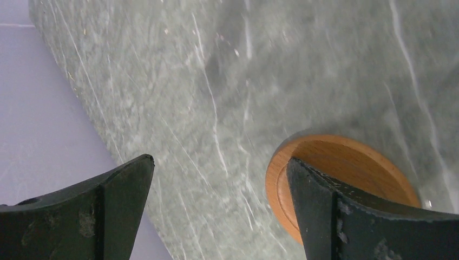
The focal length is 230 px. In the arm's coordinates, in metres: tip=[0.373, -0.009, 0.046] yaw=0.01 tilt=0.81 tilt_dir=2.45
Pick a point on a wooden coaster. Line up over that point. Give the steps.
Wooden coaster: at (346, 160)
Where the gripper would land: (251, 140)
Error right in the image ≈ 0.067 m
Error up in the image ≈ 0.009 m (measured parallel to the ground, though from here the point appears below the landing spot)
Image right, in the arm's axes = (cos(yaw), sin(yaw)) = (cos(0.01), sin(0.01)) = (1.000, 0.010)
Image up, in the arm's axes = (-sin(yaw), cos(yaw)) = (-0.010, 1.000)
Move = error right × image right + error up × image up = 0.067 × (1.000, 0.010) + 0.009 × (-0.010, 1.000) = (0.067, 0.010) m
Target = tip + move = (0.373, -0.009) + (0.067, 0.010) = (0.440, 0.001) m
Length of the move = √(0.067² + 0.010²) = 0.068 m
Lined up already (within 0.02 m)? 0.068 ≥ 0.02, so no
